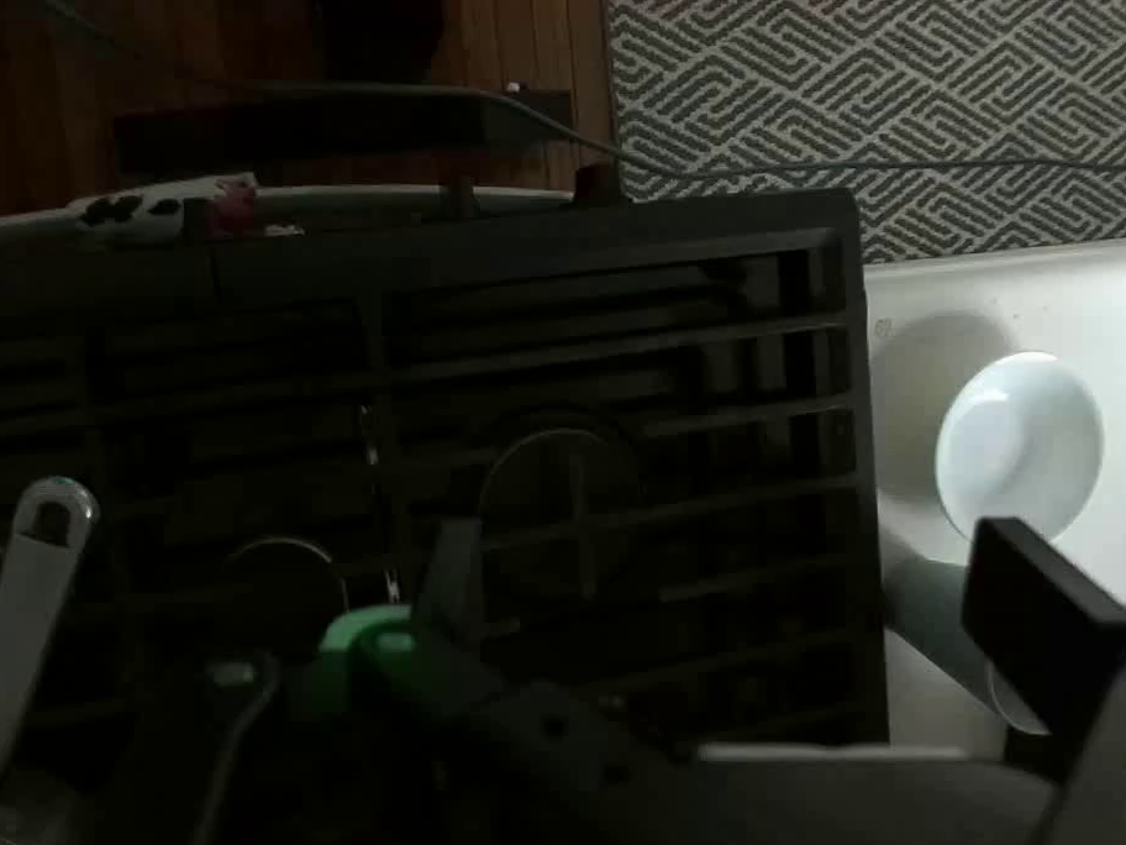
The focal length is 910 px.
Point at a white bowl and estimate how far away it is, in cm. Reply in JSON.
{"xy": [1019, 452], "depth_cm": 62.9}
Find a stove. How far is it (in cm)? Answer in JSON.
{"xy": [574, 374], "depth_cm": 55.2}
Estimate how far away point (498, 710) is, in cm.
9.5
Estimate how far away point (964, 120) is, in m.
1.60
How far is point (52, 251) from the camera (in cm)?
47.7
